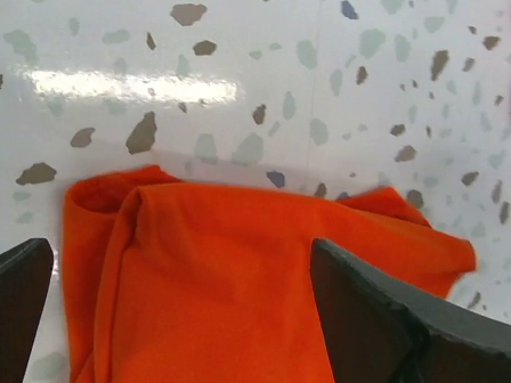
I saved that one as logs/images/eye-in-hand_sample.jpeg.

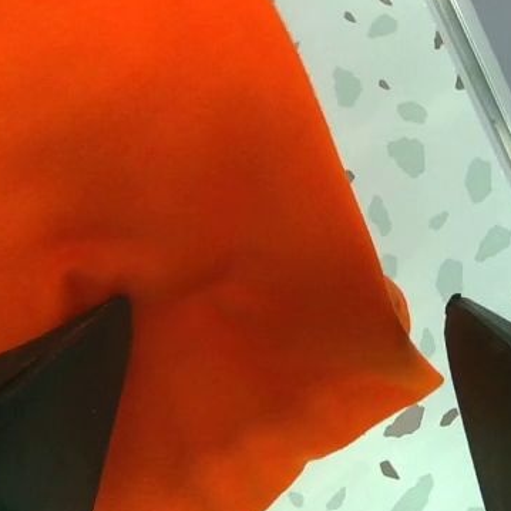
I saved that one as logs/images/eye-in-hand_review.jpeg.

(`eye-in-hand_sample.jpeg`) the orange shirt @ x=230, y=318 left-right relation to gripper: right
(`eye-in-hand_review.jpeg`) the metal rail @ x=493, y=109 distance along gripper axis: 5.1 inches
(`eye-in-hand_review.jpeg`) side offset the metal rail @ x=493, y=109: right: 3.7 inches
